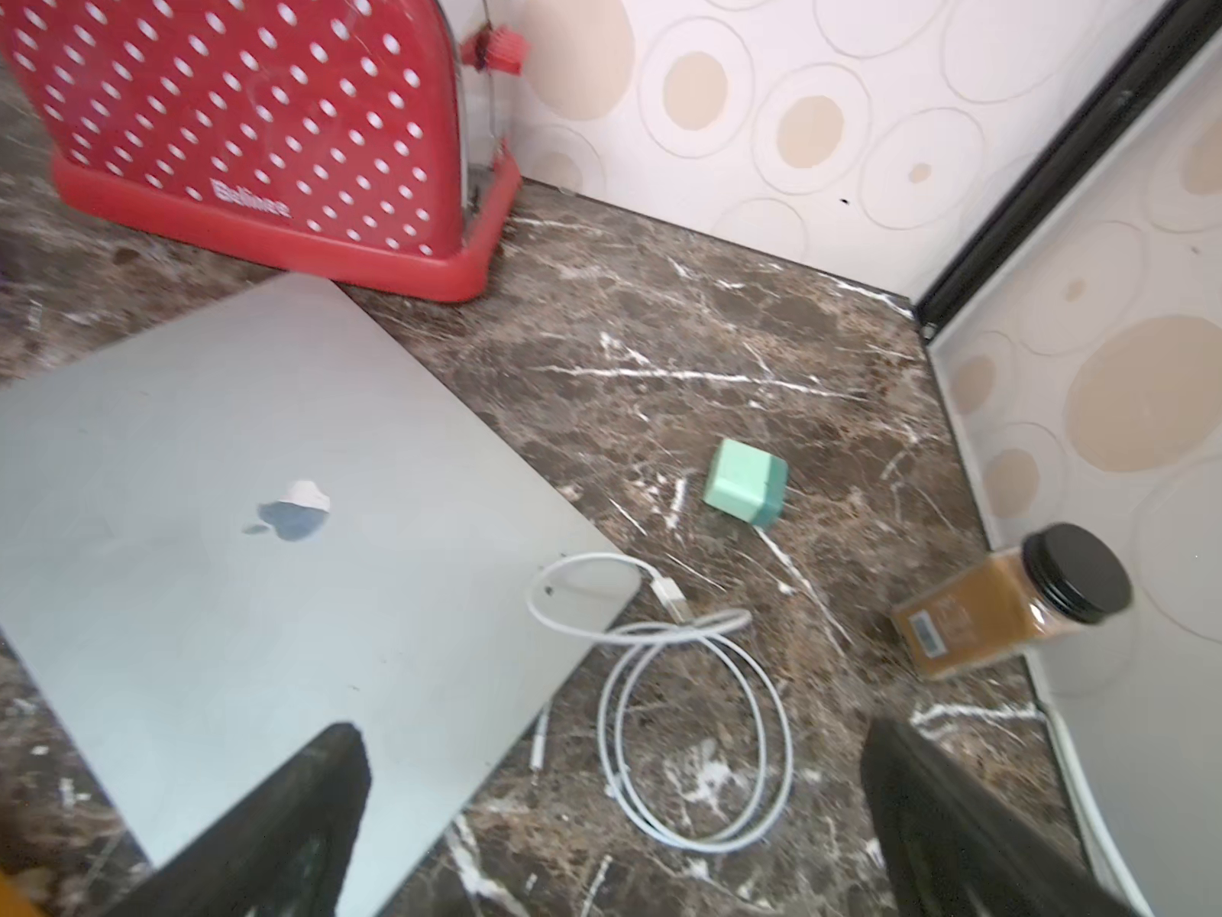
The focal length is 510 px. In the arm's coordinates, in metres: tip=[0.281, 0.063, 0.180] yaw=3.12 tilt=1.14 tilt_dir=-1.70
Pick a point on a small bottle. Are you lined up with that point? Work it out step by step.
Small bottle: at (1010, 604)
Spot straight below the gripper: (526, 825)
Offset right in the picture ≈ 0.215 m
Offset up in the picture ≈ 0.083 m
Picture right, in the arm's axes = (cos(yaw), sin(yaw)) = (cos(3.12), sin(3.12)) = (-1.000, 0.022)
Picture up, in the arm's axes = (-sin(yaw), cos(yaw)) = (-0.022, -1.000)
Move = offset right × picture right + offset up × picture up = 0.215 × (-1.000, 0.022) + 0.083 × (-0.022, -1.000) = (-0.217, -0.078) m
Goal = tip + move = (0.281, 0.063) + (-0.217, -0.078) = (0.064, -0.015) m
Length of the move = √((-0.217)² + (-0.078)²) = 0.231 m
Lined up (within 0.02 m)? 0.231 ≥ 0.02, so no
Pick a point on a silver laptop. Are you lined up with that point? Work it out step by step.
Silver laptop: at (200, 517)
Spot straight below the gripper: (526, 825)
Offset right in the picture ≈ -0.171 m
Offset up in the picture ≈ 0.110 m
Picture right, in the arm's axes = (cos(yaw), sin(yaw)) = (cos(3.12), sin(3.12)) = (-1.000, 0.022)
Picture up, in the arm's axes = (-sin(yaw), cos(yaw)) = (-0.022, -1.000)
Move = offset right × picture right + offset up × picture up = -0.171 × (-1.000, 0.022) + 0.110 × (-0.022, -1.000) = (0.169, -0.114) m
Goal = tip + move = (0.281, 0.063) + (0.169, -0.114) = (0.450, -0.051) m
Length of the move = √(0.169² + (-0.114)²) = 0.204 m
Lined up (within 0.02 m)? 0.204 ≥ 0.02, so no
